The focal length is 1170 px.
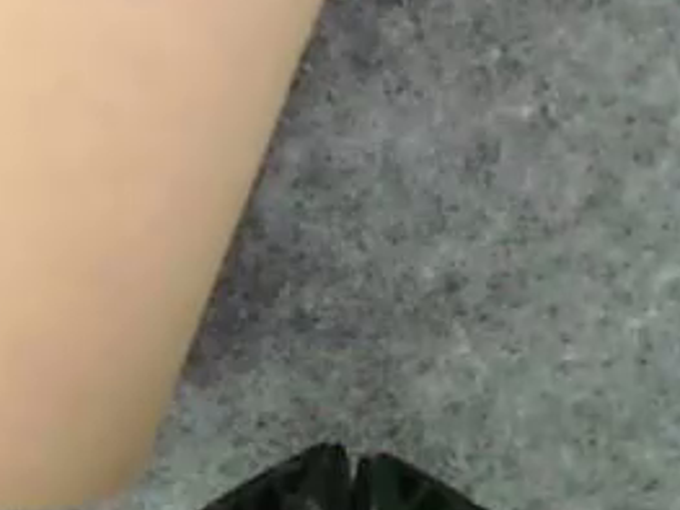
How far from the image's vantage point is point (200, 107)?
0.323 ft

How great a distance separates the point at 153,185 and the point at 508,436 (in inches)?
2.57

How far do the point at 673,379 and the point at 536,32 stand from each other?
47 millimetres

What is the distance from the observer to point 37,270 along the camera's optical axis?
9.5 cm

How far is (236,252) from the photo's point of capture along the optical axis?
14.7 cm

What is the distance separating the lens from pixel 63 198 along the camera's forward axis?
0.308 feet

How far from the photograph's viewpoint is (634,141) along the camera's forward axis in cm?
14.7

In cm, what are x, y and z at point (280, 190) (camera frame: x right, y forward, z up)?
(-0.7, 14.6, 0.8)

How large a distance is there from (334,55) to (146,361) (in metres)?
0.056

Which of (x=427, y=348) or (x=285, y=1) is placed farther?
(x=427, y=348)

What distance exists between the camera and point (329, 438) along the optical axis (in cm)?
14.5

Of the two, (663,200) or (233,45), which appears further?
(663,200)

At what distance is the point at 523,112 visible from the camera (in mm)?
148

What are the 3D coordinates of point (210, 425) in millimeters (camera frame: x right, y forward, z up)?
(-16, 144, -21)

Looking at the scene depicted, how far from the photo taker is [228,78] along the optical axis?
0.327 ft

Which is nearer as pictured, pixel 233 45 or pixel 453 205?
pixel 233 45

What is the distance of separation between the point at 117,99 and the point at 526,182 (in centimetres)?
6.7

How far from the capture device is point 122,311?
3.97 inches

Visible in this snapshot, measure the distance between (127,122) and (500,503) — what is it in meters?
0.074

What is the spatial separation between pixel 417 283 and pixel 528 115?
2.6 cm

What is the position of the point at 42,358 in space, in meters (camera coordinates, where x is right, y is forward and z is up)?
(-0.024, 0.097, -0.008)
